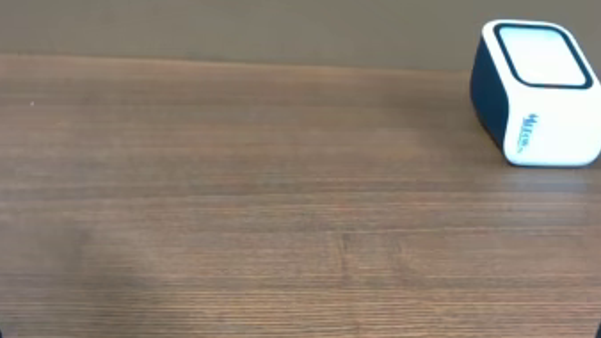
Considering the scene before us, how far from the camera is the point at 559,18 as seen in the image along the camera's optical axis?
24.24 inches

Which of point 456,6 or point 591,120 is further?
point 456,6

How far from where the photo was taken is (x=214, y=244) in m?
0.372

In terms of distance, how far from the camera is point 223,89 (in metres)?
0.556

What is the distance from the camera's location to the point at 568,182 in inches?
18.33

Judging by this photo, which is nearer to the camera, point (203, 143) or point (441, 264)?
point (441, 264)

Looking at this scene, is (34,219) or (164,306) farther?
(34,219)

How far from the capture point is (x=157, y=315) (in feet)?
1.053

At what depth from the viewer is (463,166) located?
474mm

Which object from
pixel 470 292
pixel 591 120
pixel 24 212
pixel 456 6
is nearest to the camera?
pixel 470 292

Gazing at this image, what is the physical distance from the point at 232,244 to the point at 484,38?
0.292 meters

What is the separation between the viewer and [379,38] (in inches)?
24.13

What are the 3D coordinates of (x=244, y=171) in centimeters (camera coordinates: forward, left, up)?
(44.5, 4.3, -0.2)

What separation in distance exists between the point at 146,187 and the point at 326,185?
0.431 ft

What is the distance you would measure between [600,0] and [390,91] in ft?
0.840

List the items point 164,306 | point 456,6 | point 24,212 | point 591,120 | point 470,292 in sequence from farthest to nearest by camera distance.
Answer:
point 456,6, point 591,120, point 24,212, point 470,292, point 164,306

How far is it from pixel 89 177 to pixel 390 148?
0.789ft

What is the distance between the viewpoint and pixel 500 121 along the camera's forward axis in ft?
1.577

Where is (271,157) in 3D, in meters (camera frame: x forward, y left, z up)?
(0.465, 0.024, 0.010)

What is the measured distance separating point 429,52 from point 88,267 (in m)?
0.430

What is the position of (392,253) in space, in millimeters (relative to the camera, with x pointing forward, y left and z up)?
(378, -59, -54)

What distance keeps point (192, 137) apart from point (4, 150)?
0.144 meters

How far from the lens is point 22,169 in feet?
1.388
